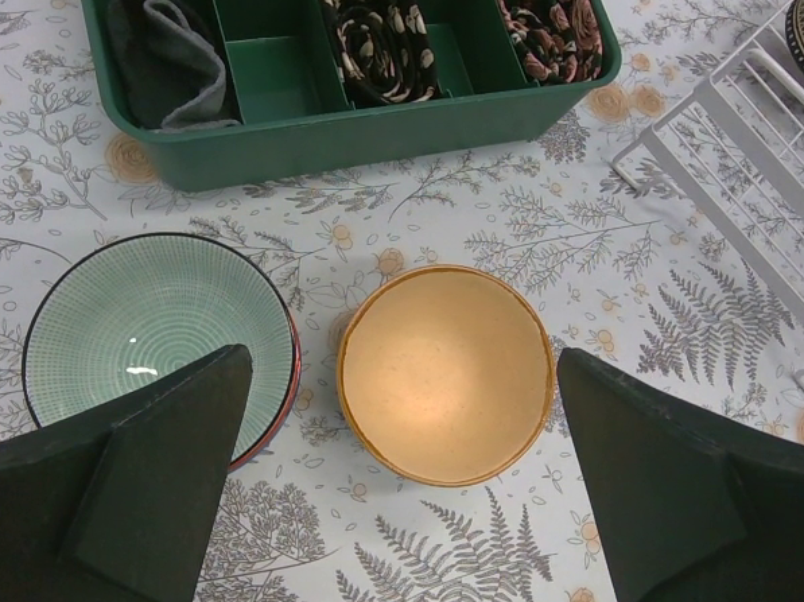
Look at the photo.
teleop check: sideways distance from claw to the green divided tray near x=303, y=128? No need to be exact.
Left: 6 centimeters
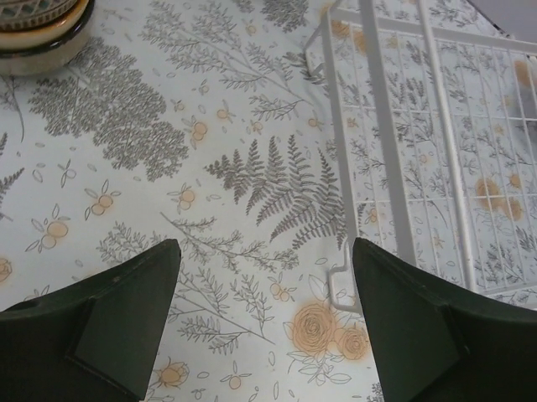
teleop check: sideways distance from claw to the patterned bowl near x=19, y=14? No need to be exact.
Left: 13 centimeters
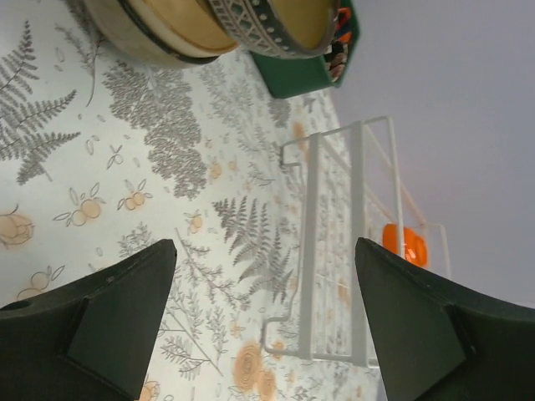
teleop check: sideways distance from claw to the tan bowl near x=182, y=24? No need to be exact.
Left: 5 centimeters
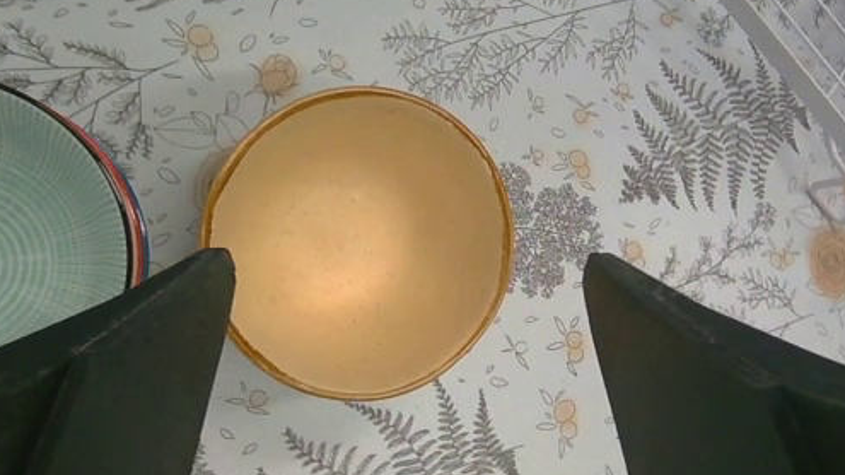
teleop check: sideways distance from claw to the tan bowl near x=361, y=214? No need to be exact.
Left: 2 centimeters
